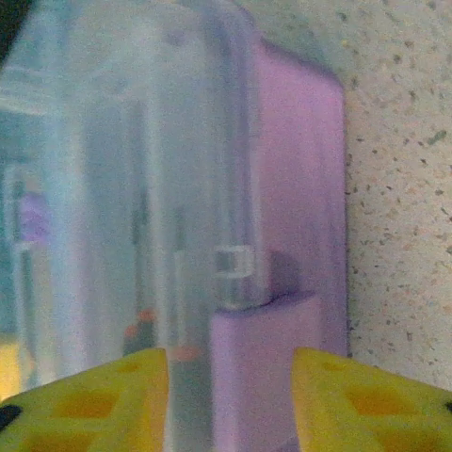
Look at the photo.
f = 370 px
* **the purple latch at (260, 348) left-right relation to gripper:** right
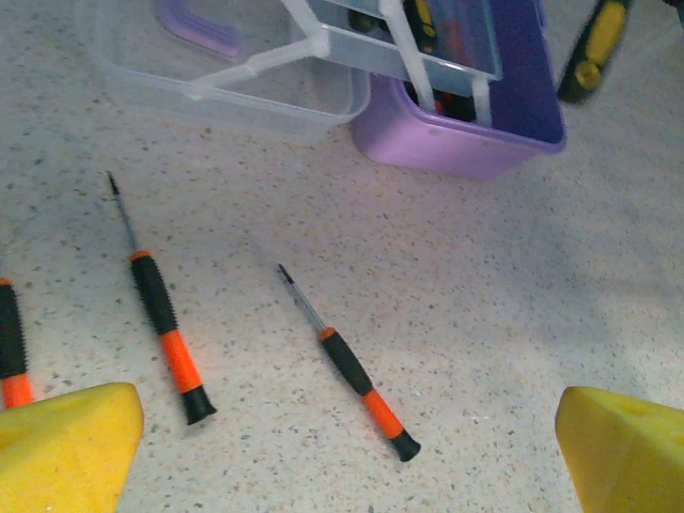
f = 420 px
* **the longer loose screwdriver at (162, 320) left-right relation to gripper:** left
